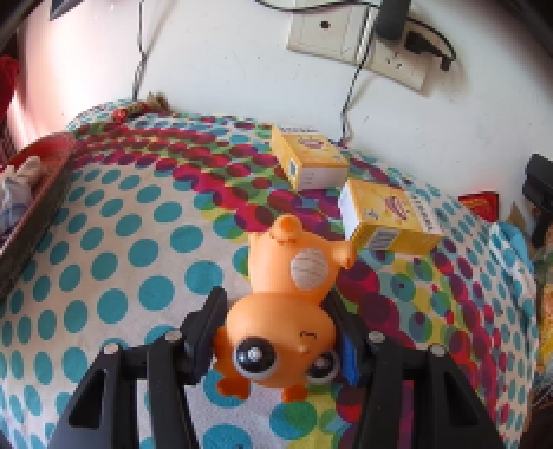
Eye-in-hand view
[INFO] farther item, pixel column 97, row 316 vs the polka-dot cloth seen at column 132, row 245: The polka-dot cloth seen at column 132, row 245
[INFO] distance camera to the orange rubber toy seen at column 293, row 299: 8.5 centimeters
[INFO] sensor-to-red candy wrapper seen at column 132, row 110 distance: 28.1 centimeters
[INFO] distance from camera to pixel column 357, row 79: 21.4 centimeters
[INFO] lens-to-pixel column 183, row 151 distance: 22.8 centimeters
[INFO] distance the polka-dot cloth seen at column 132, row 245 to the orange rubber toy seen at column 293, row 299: 12.6 centimeters
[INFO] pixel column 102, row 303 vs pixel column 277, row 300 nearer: Pixel column 277, row 300
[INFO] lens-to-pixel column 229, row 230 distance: 15.9 centimeters
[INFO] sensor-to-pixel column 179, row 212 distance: 16.6 centimeters
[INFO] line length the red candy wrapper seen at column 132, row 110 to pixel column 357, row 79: 34.6 centimeters
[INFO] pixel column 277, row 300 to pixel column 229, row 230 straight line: 8.7 centimeters
